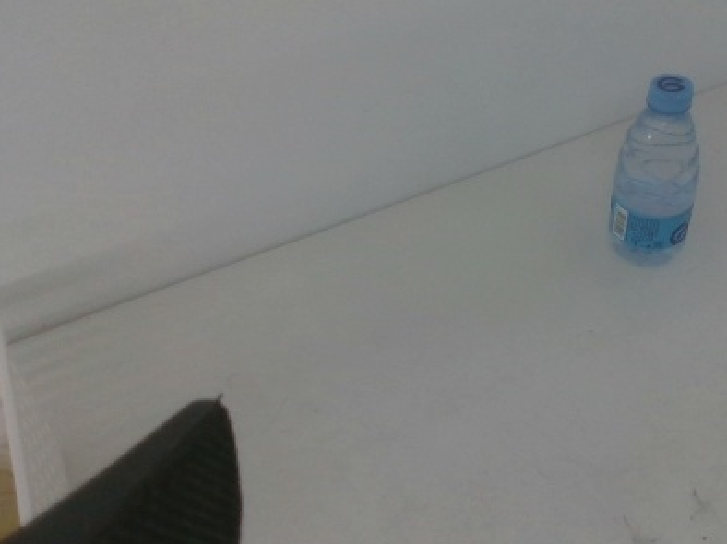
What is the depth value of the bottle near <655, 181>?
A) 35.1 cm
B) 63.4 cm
B)
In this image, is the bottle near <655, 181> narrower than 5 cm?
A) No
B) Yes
A)
